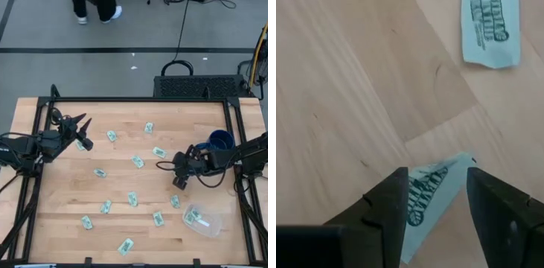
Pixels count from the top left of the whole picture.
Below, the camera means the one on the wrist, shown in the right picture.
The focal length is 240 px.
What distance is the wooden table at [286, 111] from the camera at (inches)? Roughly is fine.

5

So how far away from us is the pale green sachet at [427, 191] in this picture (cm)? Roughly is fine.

12

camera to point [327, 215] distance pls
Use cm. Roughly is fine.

12

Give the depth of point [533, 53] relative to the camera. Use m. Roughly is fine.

0.14

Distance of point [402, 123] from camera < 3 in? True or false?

false

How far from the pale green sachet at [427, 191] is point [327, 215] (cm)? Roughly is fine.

5

